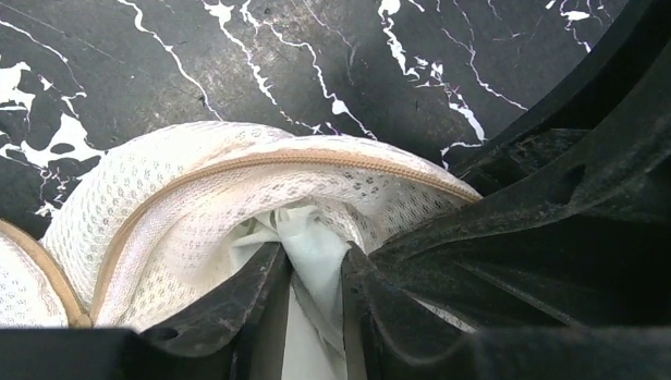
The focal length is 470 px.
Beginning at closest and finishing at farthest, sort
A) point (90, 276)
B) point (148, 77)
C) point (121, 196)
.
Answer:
point (121, 196)
point (90, 276)
point (148, 77)

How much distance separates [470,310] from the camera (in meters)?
0.13

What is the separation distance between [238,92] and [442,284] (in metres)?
0.14

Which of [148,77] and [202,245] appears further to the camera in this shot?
[148,77]

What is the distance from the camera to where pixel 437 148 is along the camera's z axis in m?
0.24

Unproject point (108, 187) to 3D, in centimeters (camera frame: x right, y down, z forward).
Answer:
(-7.2, -0.1, 14.5)

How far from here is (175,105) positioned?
0.21 metres

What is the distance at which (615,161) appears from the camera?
7.5 cm

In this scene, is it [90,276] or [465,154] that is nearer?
[90,276]

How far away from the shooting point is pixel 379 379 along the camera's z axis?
8.3cm

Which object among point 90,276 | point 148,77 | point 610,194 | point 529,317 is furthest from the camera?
point 148,77

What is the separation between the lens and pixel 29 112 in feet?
0.65

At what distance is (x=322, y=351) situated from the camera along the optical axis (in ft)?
0.48

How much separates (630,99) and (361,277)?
64 millimetres

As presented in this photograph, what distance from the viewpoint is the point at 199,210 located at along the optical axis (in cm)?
13.4

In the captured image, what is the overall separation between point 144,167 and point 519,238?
103 millimetres

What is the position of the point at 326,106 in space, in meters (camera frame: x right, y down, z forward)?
(-0.005, -0.040, 0.225)

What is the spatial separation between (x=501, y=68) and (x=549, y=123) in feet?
0.45

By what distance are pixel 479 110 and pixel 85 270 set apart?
0.634ft

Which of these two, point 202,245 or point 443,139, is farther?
point 443,139

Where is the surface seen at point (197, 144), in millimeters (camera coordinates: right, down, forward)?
(-39, -13, 133)

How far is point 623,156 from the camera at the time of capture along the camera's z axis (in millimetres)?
73
